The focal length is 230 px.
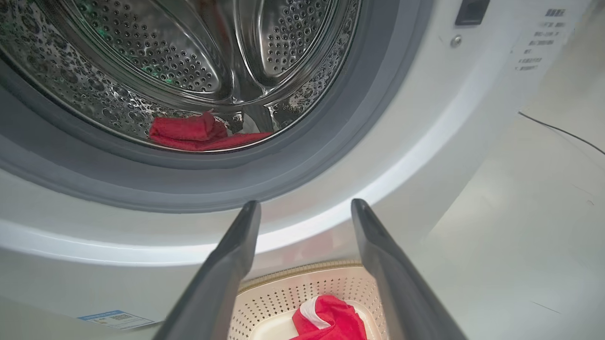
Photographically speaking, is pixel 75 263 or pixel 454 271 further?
pixel 454 271

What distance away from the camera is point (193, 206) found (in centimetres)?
22.9

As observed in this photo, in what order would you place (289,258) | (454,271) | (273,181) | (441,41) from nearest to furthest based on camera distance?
(441,41), (273,181), (289,258), (454,271)

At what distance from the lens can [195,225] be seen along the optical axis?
251 millimetres

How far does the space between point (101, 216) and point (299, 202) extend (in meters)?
0.190

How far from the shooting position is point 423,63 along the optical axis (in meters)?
0.171

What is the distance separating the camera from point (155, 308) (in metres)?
0.355

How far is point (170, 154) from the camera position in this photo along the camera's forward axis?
0.784ft

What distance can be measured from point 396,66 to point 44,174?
0.267 metres

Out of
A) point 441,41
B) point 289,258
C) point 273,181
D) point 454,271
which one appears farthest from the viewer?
point 454,271

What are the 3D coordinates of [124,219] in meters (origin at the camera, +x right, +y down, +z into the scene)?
(-0.171, 0.048, 0.218)

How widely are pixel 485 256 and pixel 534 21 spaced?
504 millimetres

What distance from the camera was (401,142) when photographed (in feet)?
0.748

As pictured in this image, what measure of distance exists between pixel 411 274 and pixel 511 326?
0.539 meters

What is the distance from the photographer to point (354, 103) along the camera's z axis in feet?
0.629

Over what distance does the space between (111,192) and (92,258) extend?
8.9 cm

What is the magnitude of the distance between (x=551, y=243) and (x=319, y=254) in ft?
1.870

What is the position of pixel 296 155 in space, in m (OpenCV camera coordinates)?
(-0.006, -0.013, 0.226)

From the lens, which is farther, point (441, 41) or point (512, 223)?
point (512, 223)

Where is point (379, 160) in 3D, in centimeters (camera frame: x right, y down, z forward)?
(8.0, -0.9, 24.2)

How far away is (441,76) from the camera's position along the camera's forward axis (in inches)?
7.17

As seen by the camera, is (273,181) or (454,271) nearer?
(273,181)

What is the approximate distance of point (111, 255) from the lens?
23.1 centimetres
